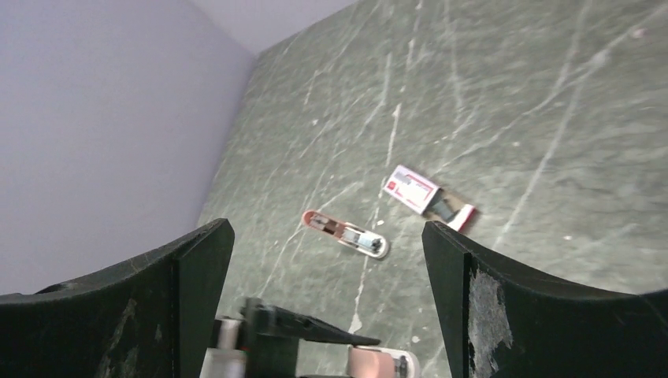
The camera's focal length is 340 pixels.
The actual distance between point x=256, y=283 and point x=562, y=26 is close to 53.5 cm.
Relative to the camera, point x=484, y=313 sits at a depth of 8.7 cm.
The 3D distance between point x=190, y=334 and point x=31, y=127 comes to 71.6 cm.
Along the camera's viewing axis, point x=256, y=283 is 55.4 cm out.
